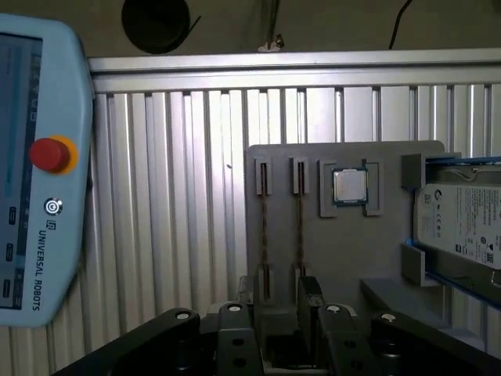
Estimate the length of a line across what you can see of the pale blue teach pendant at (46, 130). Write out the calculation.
Physical size ≈ 28.8 cm
Opposite edges: (46, 19), (46, 323)
Apparent size = 323 − 19 = 304 px
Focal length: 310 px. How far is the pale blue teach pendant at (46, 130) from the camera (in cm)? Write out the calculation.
Depth = focal length × physical size / apparent size = 310 × 28.8 / 304 = 29.4 cm
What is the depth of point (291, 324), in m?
0.311
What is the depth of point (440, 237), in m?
0.276
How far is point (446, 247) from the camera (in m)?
0.268
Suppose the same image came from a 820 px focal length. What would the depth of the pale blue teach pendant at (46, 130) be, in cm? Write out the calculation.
Depth = focal length × physical size / apparent size = 820 × 28.8 / 304 = 77.7 cm
